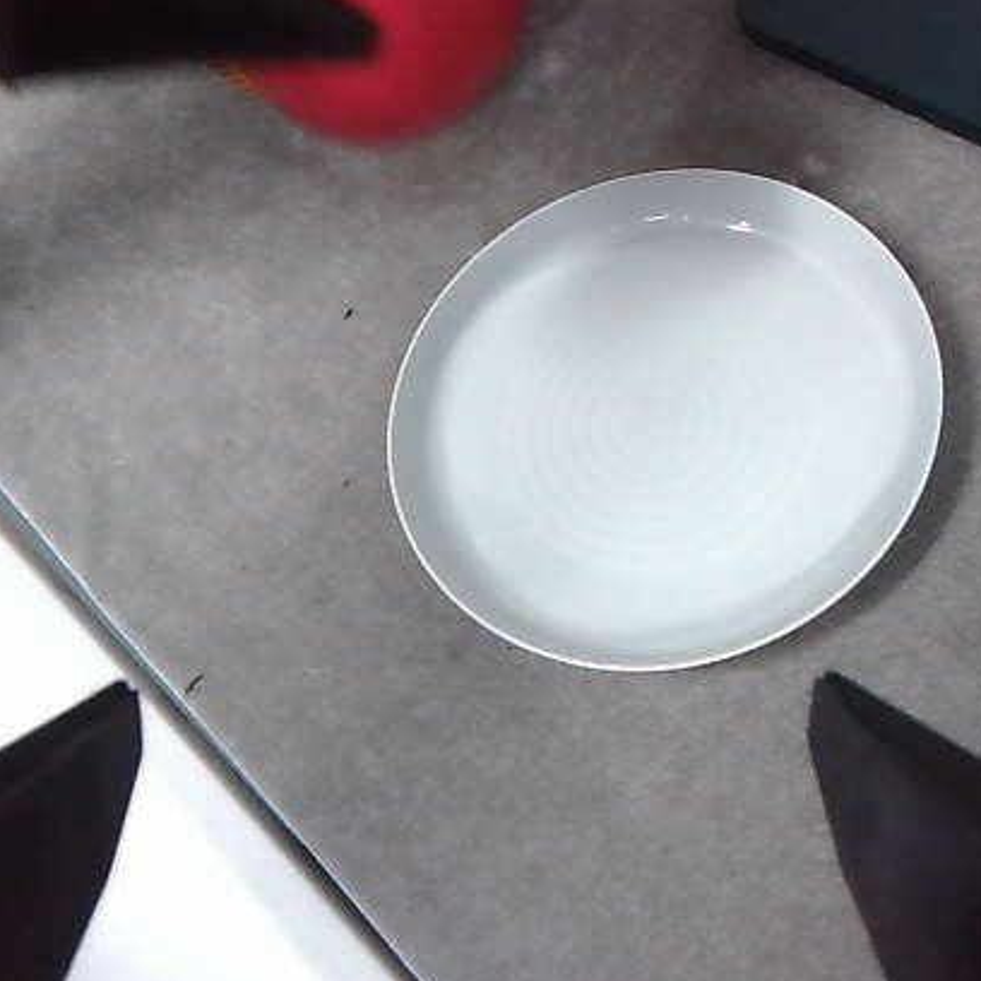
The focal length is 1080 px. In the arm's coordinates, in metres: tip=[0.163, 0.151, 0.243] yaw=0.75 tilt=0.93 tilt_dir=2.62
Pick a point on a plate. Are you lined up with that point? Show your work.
Plate: at (667, 419)
Going straight down, the gripper lands at: (762, 920)
Error right in the picture ≈ -0.011 m
Error up in the picture ≈ 0.158 m
Picture right, in the arm's axes = (cos(yaw), sin(yaw)) = (cos(0.75), sin(0.75)) = (0.732, 0.682)
Picture up, in the arm's axes = (-sin(yaw), cos(yaw)) = (-0.682, 0.732)
Move = error right × picture right + error up × picture up = -0.011 × (0.732, 0.682) + 0.158 × (-0.682, 0.732) = (-0.116, 0.108) m
Target = tip + move = (0.163, 0.151) + (-0.116, 0.108) = (0.047, 0.259) m
Length of the move = √((-0.116)² + 0.108²) = 0.158 m
Lined up (within 0.02 m)? 0.158 ≥ 0.02, so no
